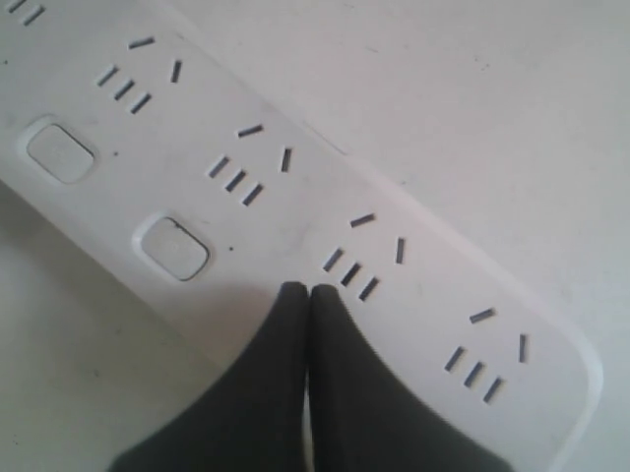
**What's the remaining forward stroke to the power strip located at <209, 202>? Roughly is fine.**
19 millimetres or so.

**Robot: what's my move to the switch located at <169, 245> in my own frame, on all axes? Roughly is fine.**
Roughly 36 millimetres to the left, 22 millimetres up and 13 millimetres forward.

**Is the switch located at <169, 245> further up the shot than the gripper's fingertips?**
Yes.

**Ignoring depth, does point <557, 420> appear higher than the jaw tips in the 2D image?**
No.

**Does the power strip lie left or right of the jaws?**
Confirmed: left.

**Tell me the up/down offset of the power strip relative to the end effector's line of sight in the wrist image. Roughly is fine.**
Nudge it 31 millimetres up.

